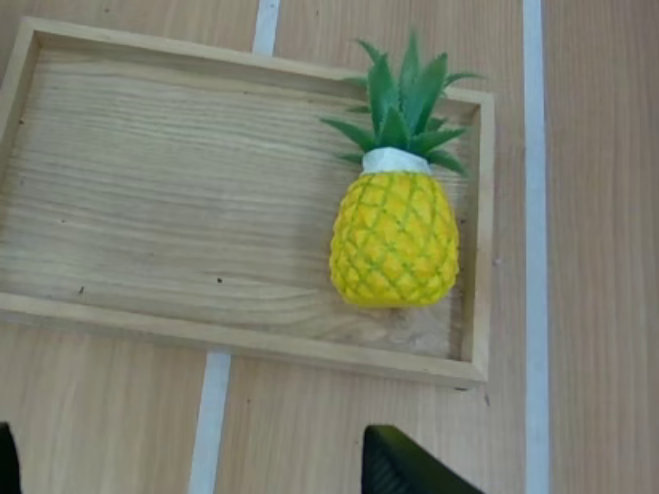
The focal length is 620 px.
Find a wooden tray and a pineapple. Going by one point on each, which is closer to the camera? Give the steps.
Wooden tray: pixel (162, 181), depth ≈ 32.6 cm
Pineapple: pixel (395, 231), depth ≈ 26.8 cm
Comparison: 26.8 < 32.6
Closer to the camera: pineapple
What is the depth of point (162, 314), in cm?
30.7
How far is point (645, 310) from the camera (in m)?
0.34
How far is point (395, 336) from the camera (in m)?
0.31
